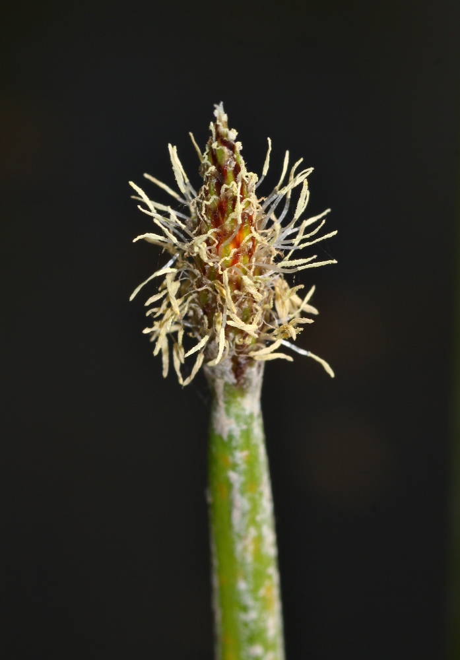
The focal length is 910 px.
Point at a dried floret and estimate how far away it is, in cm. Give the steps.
Location: (229, 260)
Edge pixels: (221, 103), (235, 371)
Apparent size = sqrt((235 - 221)**2 + (371 - 103)**2) = 268 px
Physical size ~ 1.2 cm
Distance = focal length * physical size / apparent size = 910 * 1.2 / 268 = 4.1 cm
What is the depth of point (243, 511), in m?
0.043
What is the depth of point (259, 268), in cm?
4.1
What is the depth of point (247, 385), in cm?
4.3
